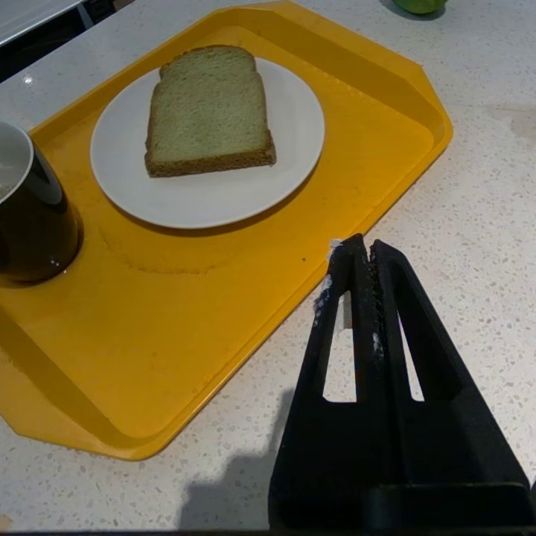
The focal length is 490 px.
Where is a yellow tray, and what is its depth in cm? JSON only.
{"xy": [99, 352], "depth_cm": 34.5}
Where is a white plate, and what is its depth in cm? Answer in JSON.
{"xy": [208, 199], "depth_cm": 39.9}
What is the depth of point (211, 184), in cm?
40.8
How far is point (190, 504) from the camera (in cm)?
29.7
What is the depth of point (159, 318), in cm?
35.8
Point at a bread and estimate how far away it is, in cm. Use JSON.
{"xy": [208, 129], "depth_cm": 41.3}
